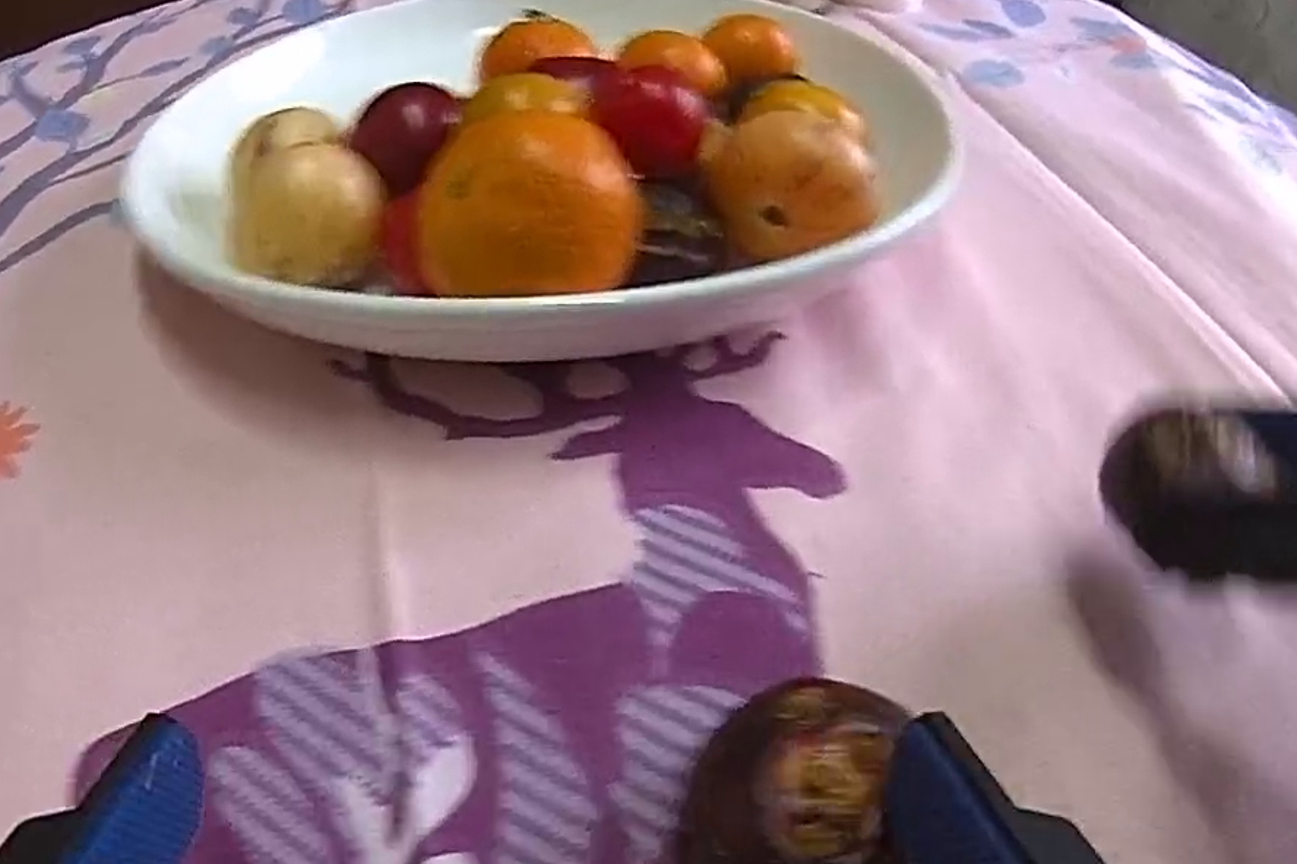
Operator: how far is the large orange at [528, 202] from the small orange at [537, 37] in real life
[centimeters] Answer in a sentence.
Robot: A string stretched from the small orange at [537, 37] to the large orange at [528, 202] would measure 13.7cm.
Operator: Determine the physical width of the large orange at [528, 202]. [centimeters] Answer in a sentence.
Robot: A gripper closing on the large orange at [528, 202] needs an opening of about 4.6cm.
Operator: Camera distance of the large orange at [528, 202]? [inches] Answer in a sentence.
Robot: The estimated depth of the large orange at [528, 202] from the camera is 6.7in.
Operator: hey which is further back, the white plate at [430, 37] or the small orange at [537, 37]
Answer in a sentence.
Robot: Between the white plate at [430, 37] and the small orange at [537, 37], the more distant from the lens is the white plate.
